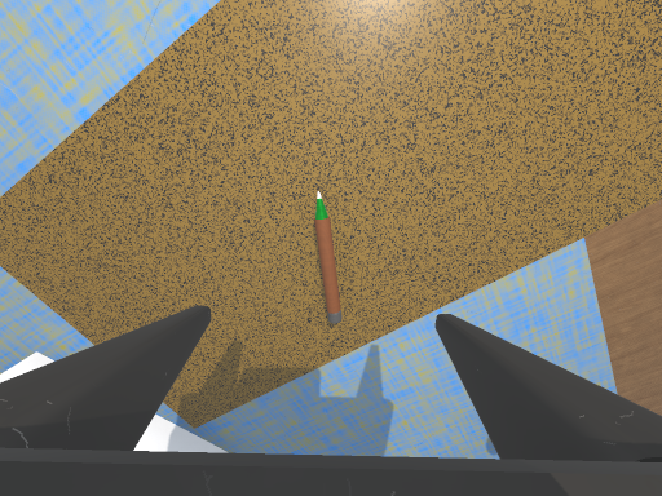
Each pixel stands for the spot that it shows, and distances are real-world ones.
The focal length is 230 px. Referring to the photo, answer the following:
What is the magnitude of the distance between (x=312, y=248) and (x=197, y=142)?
0.310 feet

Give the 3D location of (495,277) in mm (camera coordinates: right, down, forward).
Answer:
(119, 21, 168)

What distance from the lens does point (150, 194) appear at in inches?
5.85

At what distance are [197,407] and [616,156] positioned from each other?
363 millimetres

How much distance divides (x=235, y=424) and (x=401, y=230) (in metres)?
0.23

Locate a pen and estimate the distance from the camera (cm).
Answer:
(327,261), 15.3 cm

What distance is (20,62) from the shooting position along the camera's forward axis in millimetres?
126

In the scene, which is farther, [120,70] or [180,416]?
[180,416]

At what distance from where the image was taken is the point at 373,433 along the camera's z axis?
0.736 feet

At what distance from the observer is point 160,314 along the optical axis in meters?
0.18

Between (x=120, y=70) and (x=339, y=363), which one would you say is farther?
(x=339, y=363)

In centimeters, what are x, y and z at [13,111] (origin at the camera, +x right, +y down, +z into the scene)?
(-18.2, -7.8, 13.4)

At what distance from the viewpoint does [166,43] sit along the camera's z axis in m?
0.12

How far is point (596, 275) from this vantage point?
115.9 cm

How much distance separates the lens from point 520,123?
0.14m

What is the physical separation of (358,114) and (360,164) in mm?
27

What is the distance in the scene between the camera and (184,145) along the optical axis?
0.14 metres

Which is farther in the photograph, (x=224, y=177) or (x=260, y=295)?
(x=260, y=295)
